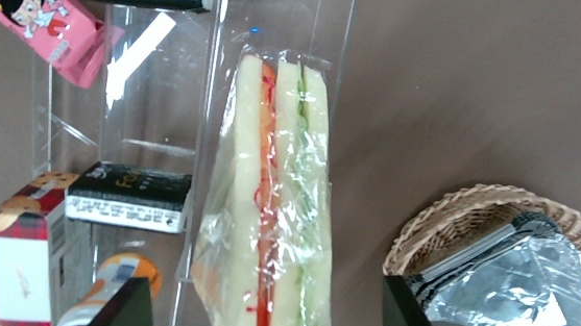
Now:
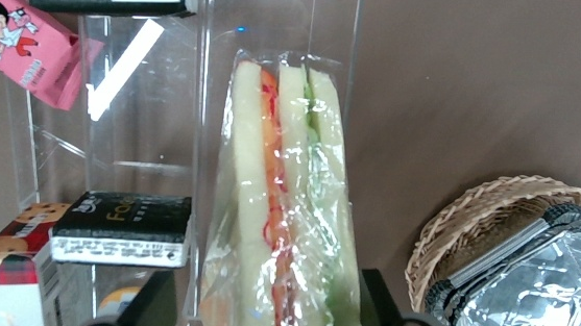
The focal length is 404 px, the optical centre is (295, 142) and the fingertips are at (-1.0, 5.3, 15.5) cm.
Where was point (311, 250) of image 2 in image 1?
[292, 214]
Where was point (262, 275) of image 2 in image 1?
[251, 230]
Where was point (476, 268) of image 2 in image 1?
[446, 265]
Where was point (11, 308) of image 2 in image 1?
[22, 261]
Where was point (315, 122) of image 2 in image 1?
[305, 111]
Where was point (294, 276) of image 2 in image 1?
[277, 233]
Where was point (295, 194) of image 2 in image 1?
[284, 168]
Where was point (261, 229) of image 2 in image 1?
[252, 194]
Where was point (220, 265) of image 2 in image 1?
[214, 227]
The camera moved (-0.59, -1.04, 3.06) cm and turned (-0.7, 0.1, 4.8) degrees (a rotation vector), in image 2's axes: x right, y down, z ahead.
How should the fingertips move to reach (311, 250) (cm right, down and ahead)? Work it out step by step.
Match in image 1: (292, 214)
Lens distortion: small
With the camera's turn undone = (292, 214) rotated by (0.7, -0.1, -4.8) degrees = (297, 209)
Shift in y = 209 - 250 = -41 px
Pixels from centre = 209 - 142 = 67 px
Depth = (focal length * move down - pixels from centre * move ahead) / shift = (404 * (-1.04) - 67 * 3.06) / (-41) = (-420.16 - 205.02) / (-41) = -625.18 / (-41) = 15.2 cm
Right of the camera = (x - centre x) * depth / focal length = (311 - 295) * 15.2 / 404 = 0.6 cm
Down from the camera = (y - centre y) * depth / focal length = (250 - 142) * 15.2 / 404 = 4.1 cm
Offset = (right, down, depth) - fingertips = (0.6, 4.1, 15.2) - (-1.0, 5.3, 15.5) = (1.6, -1.2, -0.3) cm
Is that point where the fingertips would close? maybe
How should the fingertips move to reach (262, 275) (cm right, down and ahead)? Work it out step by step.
Match in image 1: (251, 230)
Lens distortion: small
With the camera's turn undone = (251, 230) rotated by (0.7, -0.1, -4.8) degrees = (258, 228)
Shift in y = 228 - 275 = -47 px
Pixels from centre = 228 - 142 = 86 px
Depth = (focal length * move down - pixels from centre * move ahead) / shift = (404 * (-1.04) - 86 * 3.06) / (-47) = (-420.16 - 263.16) / (-47) = -683.32 / (-47) = 14.5 cm
Right of the camera = (x - centre x) * depth / focal length = (262 - 295) * 14.5 / 404 = -1.2 cm
Down from the camera = (y - centre y) * depth / focal length = (275 - 142) * 14.5 / 404 = 4.8 cm
Offset = (right, down, depth) - fingertips = (-1.2, 4.8, 14.5) - (-1.0, 5.3, 15.5) = (-0.2, -0.5, -1.0) cm
Is that point where the fingertips would close? yes
